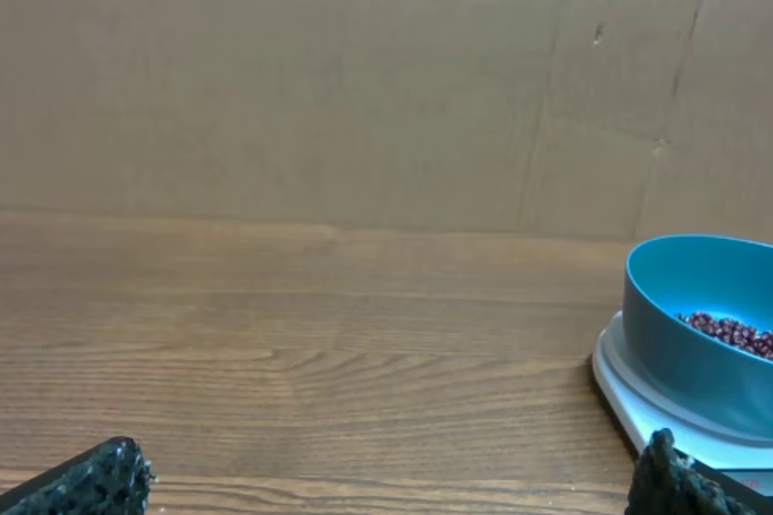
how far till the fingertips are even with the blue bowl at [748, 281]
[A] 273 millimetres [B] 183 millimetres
[A] 273 millimetres

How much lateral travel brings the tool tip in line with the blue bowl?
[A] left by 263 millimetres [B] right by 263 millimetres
[B] right by 263 millimetres

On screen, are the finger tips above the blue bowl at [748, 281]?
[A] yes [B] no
[B] no

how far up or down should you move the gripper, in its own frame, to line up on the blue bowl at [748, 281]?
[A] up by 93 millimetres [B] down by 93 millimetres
[B] down by 93 millimetres

